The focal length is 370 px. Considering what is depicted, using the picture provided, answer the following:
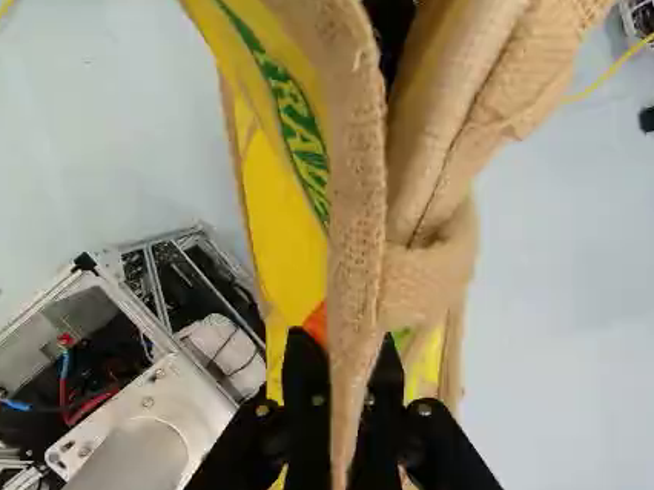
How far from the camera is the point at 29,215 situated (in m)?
1.055

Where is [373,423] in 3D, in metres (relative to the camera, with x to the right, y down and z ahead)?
(0.016, 0.059, 0.118)

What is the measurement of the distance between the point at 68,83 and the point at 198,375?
962mm

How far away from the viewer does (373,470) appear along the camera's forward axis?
10.2 centimetres

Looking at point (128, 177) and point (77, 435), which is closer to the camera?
point (77, 435)

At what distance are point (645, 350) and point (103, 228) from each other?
1706 mm

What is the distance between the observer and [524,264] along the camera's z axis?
108.5cm

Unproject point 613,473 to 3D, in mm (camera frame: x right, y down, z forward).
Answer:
(986, 789, 1181)

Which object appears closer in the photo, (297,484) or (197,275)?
(297,484)

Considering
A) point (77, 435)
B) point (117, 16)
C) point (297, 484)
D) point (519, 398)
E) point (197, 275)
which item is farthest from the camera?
point (519, 398)

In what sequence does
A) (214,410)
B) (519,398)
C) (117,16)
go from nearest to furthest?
(214,410)
(117,16)
(519,398)

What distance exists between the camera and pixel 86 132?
3.373 ft

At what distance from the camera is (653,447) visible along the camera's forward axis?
116.9cm

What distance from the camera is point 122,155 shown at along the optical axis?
3.401 ft

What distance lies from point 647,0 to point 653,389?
1156mm

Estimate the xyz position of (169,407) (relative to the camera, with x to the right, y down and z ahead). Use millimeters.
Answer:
(-219, 228, 514)

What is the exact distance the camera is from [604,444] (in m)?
1.166

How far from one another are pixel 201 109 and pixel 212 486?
1063 mm

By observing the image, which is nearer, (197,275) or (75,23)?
(197,275)

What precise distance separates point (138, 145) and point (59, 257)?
1.301 feet

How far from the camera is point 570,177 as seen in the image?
41.36 inches

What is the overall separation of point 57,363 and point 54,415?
0.265 feet

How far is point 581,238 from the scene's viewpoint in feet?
3.526
